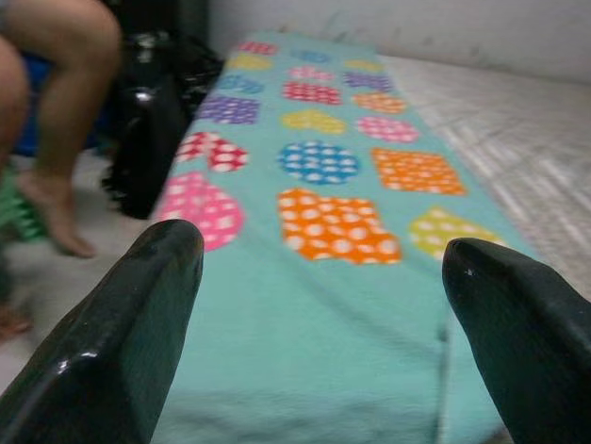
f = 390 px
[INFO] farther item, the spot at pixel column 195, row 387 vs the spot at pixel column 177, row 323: The spot at pixel column 195, row 387.
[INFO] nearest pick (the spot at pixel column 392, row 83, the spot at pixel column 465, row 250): The spot at pixel column 465, row 250.
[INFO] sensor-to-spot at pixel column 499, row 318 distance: 2.9 inches.
